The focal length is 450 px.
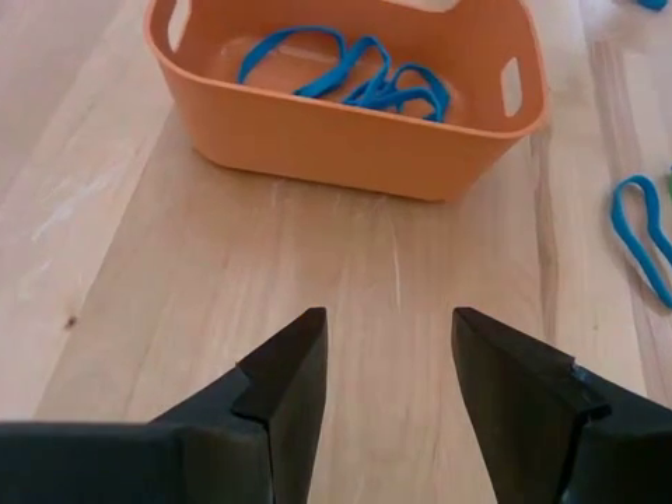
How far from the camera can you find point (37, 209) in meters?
0.185

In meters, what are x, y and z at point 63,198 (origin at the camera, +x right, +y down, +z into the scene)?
(-0.112, -0.022, 0.189)

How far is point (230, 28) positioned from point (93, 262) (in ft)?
0.434

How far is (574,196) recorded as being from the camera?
236mm

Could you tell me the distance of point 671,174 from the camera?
0.256 metres

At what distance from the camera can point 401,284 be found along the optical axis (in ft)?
0.643

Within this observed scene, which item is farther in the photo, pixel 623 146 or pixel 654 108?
pixel 654 108

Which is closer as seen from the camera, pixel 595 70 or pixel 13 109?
pixel 13 109

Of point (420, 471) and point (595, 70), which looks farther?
point (595, 70)

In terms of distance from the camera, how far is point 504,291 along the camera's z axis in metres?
0.203

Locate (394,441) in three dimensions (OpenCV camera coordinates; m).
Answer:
(0.022, 0.070, 0.166)

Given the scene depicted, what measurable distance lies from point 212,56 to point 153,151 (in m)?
0.057

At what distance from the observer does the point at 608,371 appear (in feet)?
0.632

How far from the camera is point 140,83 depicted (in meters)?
0.223

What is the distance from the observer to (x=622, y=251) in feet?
0.738

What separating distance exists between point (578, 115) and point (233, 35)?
20.3cm

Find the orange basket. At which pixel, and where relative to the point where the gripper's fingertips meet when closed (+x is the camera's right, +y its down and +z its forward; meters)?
(345, 118), offset (-0.010, -0.067, 0.051)
